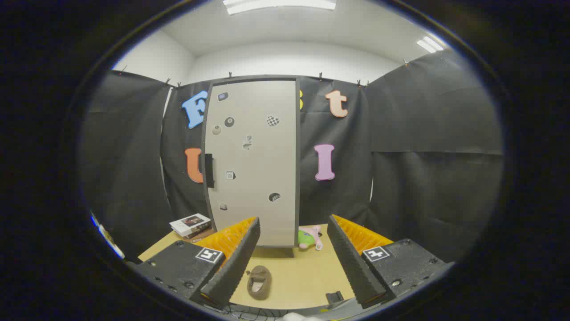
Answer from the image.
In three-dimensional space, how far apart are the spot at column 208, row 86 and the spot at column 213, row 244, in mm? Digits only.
1233

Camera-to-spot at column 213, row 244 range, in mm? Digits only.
79

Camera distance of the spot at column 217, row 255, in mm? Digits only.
62

